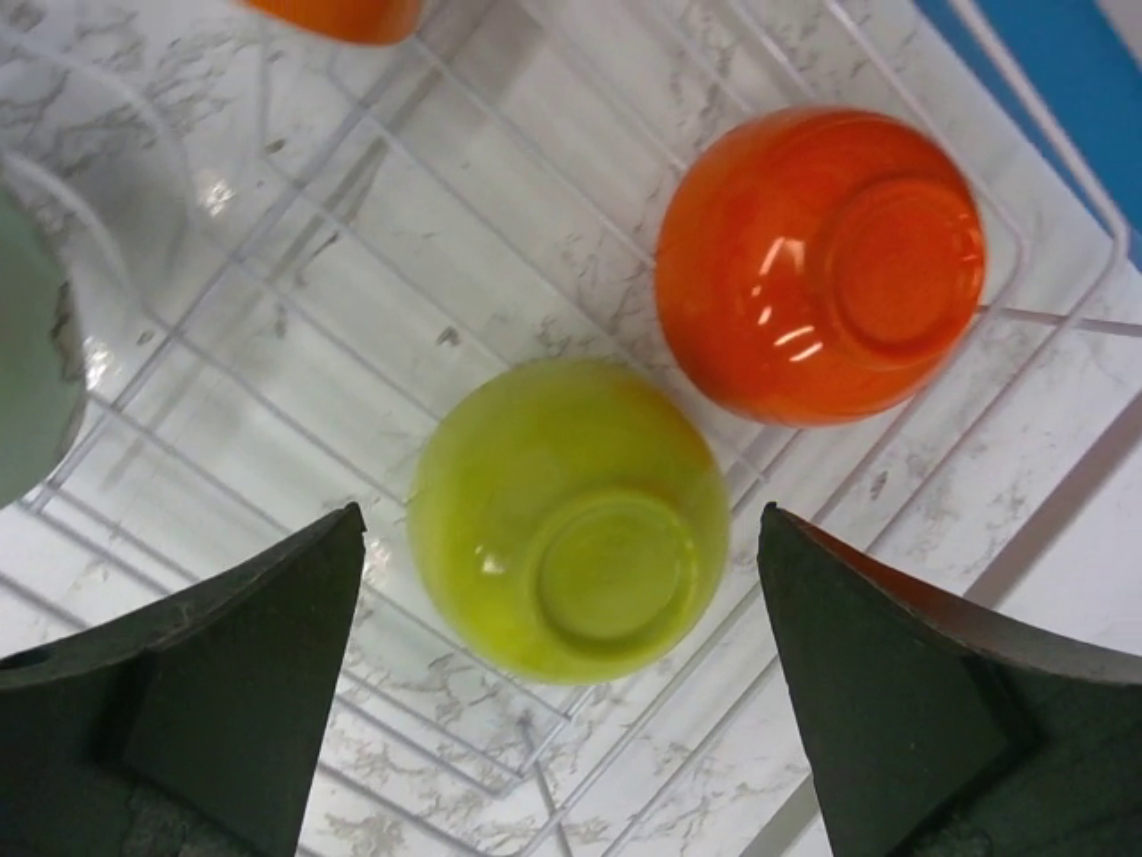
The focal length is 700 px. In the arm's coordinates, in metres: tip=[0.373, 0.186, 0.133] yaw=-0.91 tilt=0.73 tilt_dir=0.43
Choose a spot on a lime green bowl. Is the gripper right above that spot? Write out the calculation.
Lime green bowl: pixel (568, 509)
Where the gripper would land: (528, 480)
Gap right in the image ≈ 0.010 m
Gap up in the image ≈ -0.007 m
Image right, in the arm's axes = (cos(yaw), sin(yaw)) = (cos(-0.91), sin(-0.91)) = (0.614, -0.790)
Image up, in the arm's axes = (-sin(yaw), cos(yaw)) = (0.790, 0.614)
Move = gap right × image right + gap up × image up = 0.010 × (0.614, -0.790) + (-0.007) × (0.790, 0.614) = (0.001, -0.012) m
New position = tip + move = (0.373, 0.186) + (0.001, -0.012) = (0.374, 0.174) m
Length of the move = √(0.001² + (-0.012)²) = 0.012 m
Lined up (within 0.02 m)? 0.012 < 0.02, so yes
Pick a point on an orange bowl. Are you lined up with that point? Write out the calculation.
Orange bowl: pixel (818, 281)
Where the gripper would land: (528, 480)
Gap right in the image ≈ 0.081 m
Gap up in the image ≈ 0.054 m
Image right, in the arm's axes = (cos(yaw), sin(yaw)) = (cos(-0.91), sin(-0.91)) = (0.614, -0.790)
Image up, in the arm's axes = (-sin(yaw), cos(yaw)) = (0.790, 0.614)
Move = gap right × image right + gap up × image up = 0.081 × (0.614, -0.790) + 0.054 × (0.790, 0.614) = (0.092, -0.031) m
New position = tip + move = (0.373, 0.186) + (0.092, -0.031) = (0.465, 0.155) m
Length of the move = √(0.092² + (-0.031)²) = 0.097 m
Lined up (within 0.02 m)? 0.097 ≥ 0.02, so no
